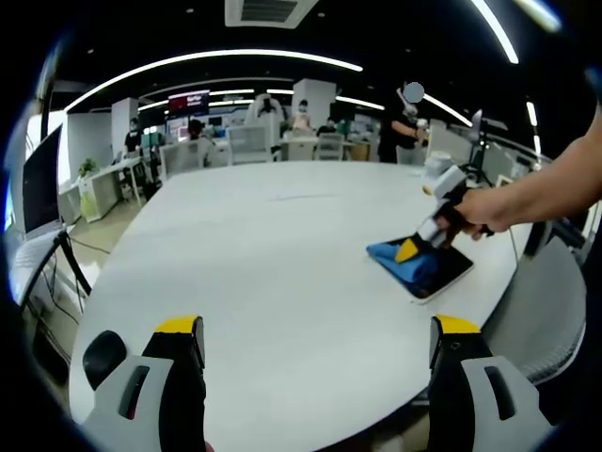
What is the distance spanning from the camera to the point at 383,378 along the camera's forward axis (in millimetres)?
167

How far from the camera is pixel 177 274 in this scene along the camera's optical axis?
11.38 inches

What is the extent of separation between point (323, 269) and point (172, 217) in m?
0.449

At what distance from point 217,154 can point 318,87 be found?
13.808 feet

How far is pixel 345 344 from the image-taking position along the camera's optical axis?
211mm

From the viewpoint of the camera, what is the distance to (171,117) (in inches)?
75.48

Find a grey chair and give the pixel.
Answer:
(546, 307)

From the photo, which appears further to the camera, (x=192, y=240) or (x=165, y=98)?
(x=165, y=98)

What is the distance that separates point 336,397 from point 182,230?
1.535 ft

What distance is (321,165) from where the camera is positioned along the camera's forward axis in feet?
3.683

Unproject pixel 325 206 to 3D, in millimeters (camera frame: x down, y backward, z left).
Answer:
(-67, -576, -43)

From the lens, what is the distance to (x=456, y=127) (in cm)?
433.7

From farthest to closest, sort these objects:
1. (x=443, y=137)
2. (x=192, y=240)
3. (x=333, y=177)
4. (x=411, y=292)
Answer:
(x=443, y=137) > (x=333, y=177) > (x=192, y=240) > (x=411, y=292)

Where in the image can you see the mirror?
[453,274]

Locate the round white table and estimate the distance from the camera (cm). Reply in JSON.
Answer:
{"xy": [263, 265], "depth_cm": 33.6}

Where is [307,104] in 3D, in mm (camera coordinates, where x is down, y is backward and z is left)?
(-2757, -3805, 87)

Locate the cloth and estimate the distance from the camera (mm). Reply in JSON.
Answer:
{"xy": [415, 266], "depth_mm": 292}

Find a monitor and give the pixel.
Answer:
(43, 183)

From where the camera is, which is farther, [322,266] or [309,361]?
[322,266]

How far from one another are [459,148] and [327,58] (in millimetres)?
3247

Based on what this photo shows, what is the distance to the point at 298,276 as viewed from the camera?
0.317 meters

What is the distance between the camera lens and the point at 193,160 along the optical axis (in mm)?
1726
